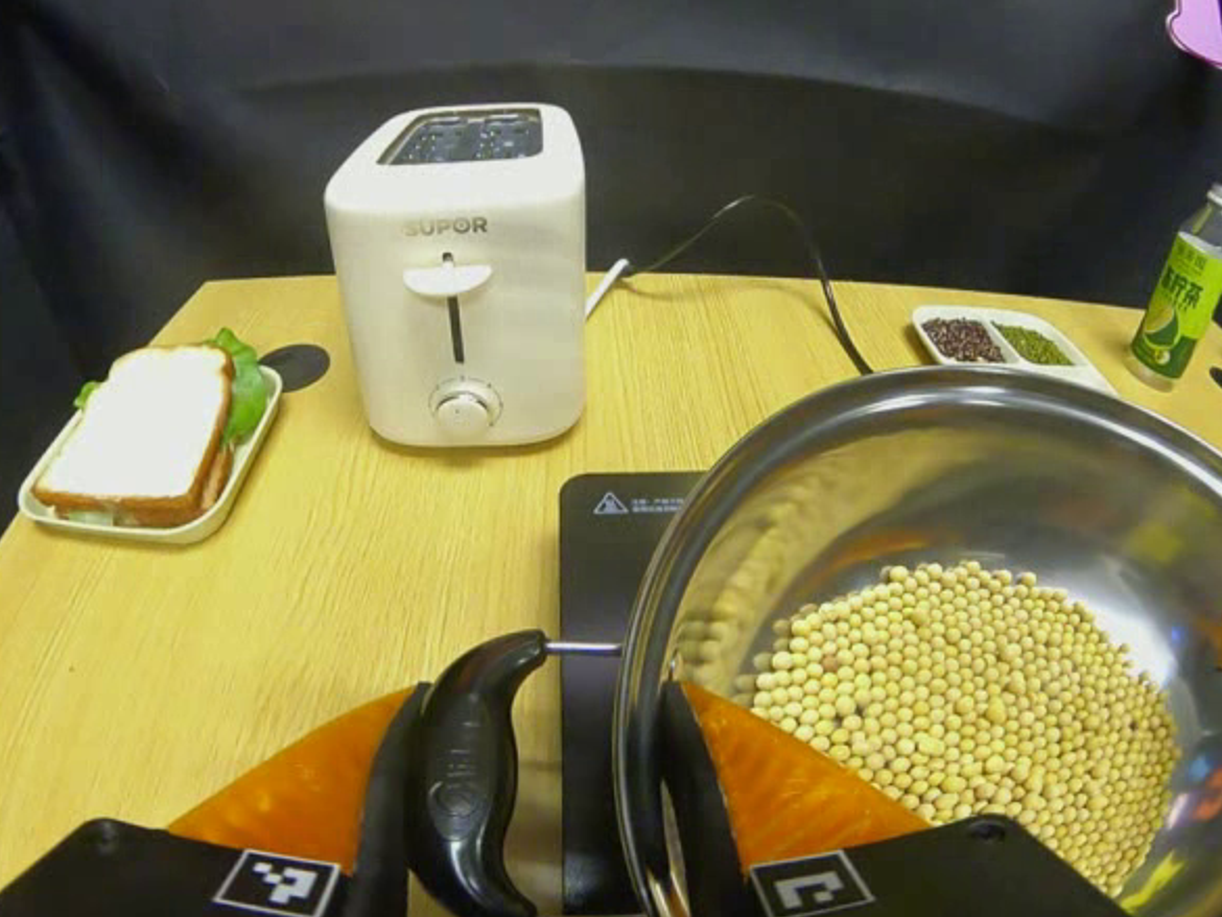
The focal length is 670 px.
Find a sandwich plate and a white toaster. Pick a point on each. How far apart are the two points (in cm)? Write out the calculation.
Sandwich plate: pixel (44, 516), depth ≈ 26.4 cm
White toaster: pixel (462, 186), depth ≈ 25.9 cm
Offset across the image ≈ 28.0 cm
Depth offset = 26.4 - 25.9 = 0.5 cm
Distance = √(offset across the image² + depth offset²) = √(28.0² + 0.5²) = 28.0 cm
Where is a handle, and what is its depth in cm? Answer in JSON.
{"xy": [462, 730], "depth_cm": 11.6}
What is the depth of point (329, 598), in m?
0.266
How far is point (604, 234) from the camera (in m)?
0.547
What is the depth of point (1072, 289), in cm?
60.8
